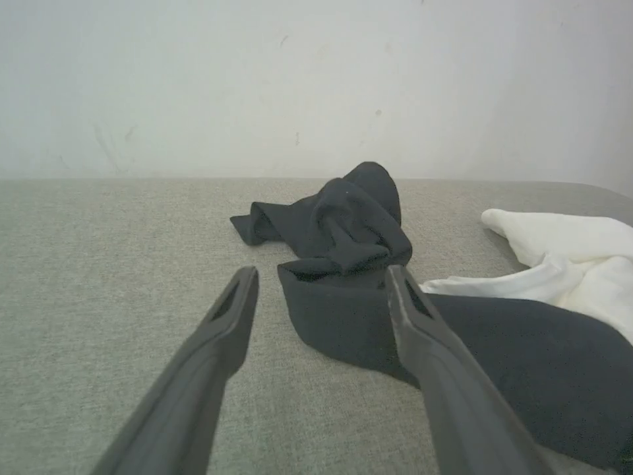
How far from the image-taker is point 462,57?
47.8 centimetres

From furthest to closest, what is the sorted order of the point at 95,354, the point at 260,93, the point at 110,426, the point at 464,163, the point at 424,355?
the point at 464,163 → the point at 260,93 → the point at 95,354 → the point at 110,426 → the point at 424,355

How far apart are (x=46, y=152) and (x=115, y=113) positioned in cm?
11.0

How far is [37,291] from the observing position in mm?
196

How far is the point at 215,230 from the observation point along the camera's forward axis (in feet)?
0.861

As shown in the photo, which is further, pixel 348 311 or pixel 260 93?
pixel 260 93

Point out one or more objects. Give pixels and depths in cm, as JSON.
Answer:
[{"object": "bunched sleeve", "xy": [336, 223], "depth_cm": 20.6}]

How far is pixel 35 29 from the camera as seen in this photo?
35.6cm

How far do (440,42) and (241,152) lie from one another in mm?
335

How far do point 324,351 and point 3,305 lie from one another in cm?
18.1

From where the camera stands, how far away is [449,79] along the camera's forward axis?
49.6 cm

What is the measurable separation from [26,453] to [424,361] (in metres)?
0.161

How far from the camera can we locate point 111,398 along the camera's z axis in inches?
5.94

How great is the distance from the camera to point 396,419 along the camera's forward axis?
155mm

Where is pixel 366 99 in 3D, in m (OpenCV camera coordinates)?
(0.075, -0.210, 0.489)

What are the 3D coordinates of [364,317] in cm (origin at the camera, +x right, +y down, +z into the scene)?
(2.4, 4.0, 16.3)

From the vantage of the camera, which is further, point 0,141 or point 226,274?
point 0,141

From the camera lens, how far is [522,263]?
264 millimetres
